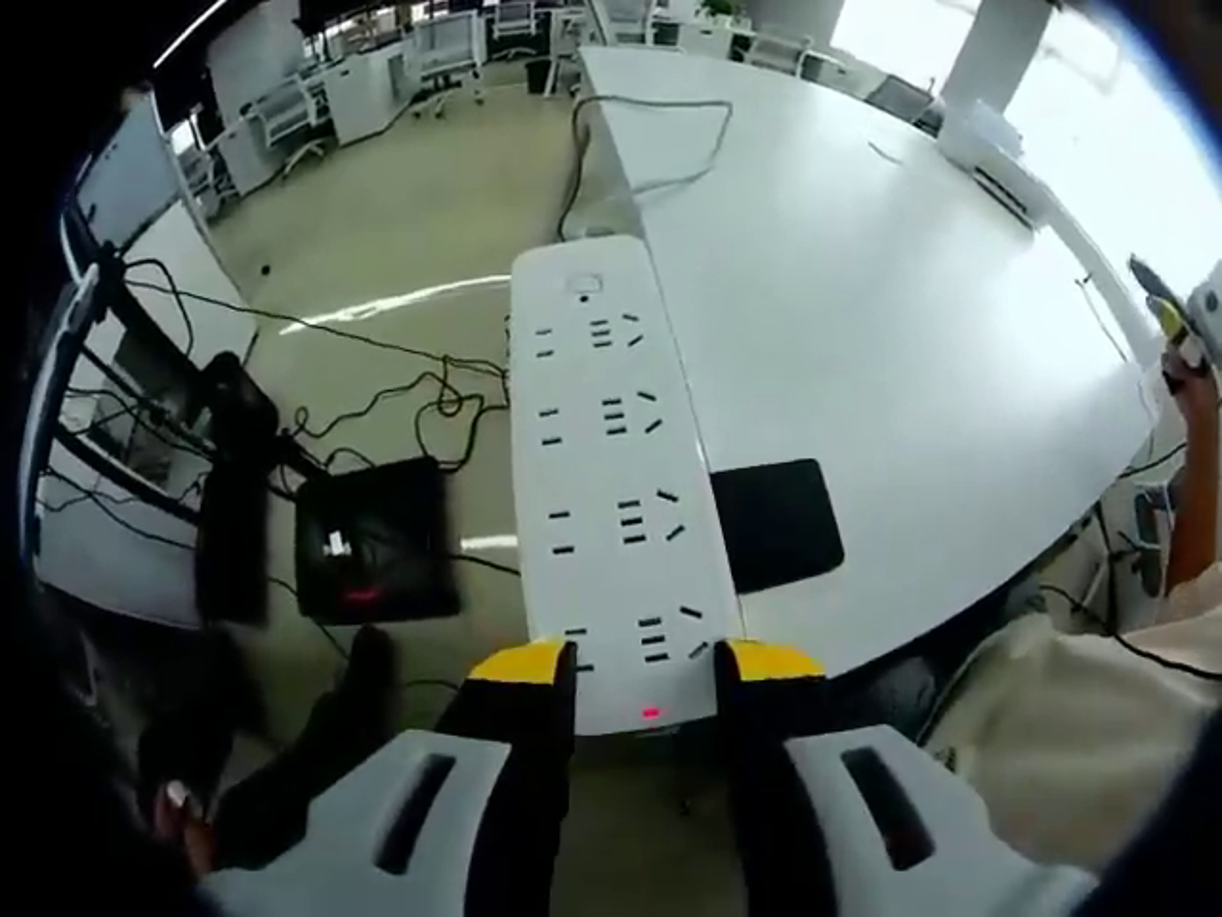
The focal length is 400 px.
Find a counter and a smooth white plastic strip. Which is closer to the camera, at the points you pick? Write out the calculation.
Counter: at (898, 344), depth: about 21.4 cm
Smooth white plastic strip: at (608, 478), depth: about 14.6 cm
Compare the depths: 14.6 < 21.4
Closer to the camera: smooth white plastic strip
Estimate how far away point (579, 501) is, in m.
0.142
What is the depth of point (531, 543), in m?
0.136
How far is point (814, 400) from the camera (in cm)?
18.5
